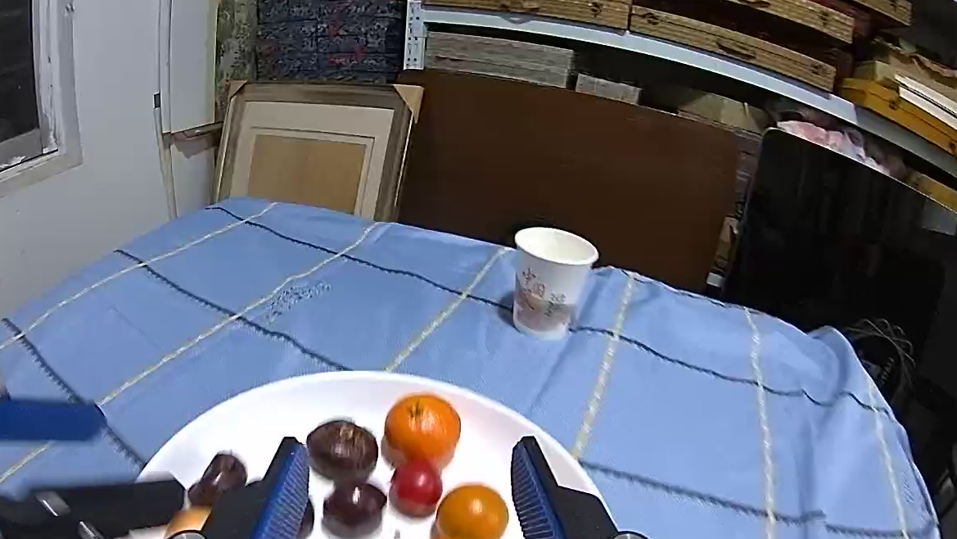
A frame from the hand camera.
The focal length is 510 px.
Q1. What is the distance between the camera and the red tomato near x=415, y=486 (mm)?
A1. ~262 mm

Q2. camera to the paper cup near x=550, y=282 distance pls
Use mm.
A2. ~408 mm

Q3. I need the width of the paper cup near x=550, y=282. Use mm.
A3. ~61 mm

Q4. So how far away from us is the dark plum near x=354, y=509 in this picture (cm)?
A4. ~25.0 cm

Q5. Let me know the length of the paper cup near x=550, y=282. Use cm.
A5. ~10.0 cm

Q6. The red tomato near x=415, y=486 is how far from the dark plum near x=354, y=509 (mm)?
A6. ~35 mm

